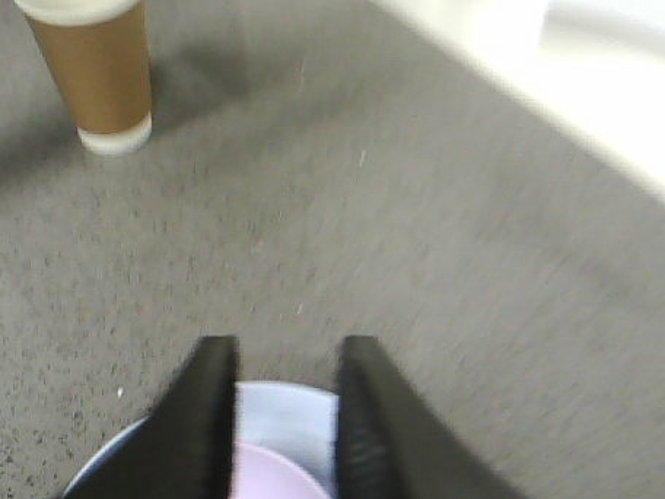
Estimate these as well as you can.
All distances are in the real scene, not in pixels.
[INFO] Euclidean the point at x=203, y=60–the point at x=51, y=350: 12.1 inches
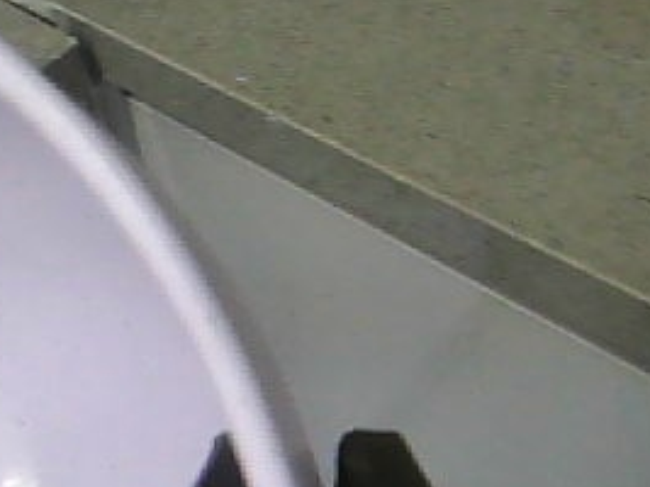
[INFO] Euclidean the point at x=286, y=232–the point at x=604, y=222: 8.0 inches
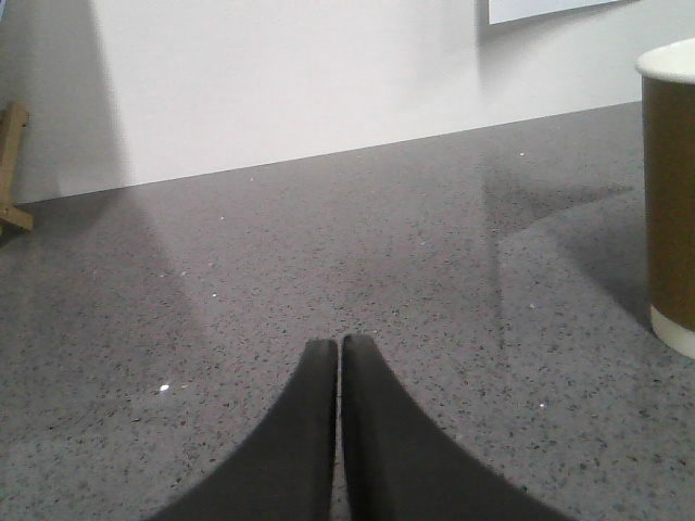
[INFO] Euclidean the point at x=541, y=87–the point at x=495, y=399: 19.1 inches
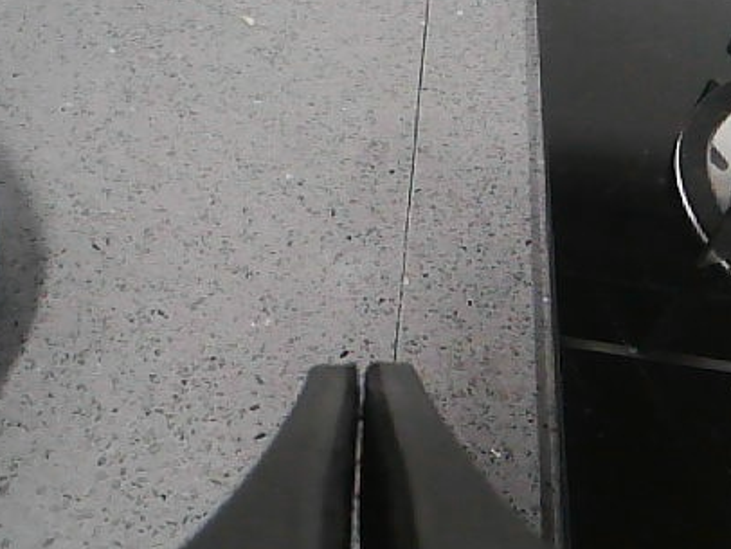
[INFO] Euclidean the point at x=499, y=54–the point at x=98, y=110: 8.0 inches
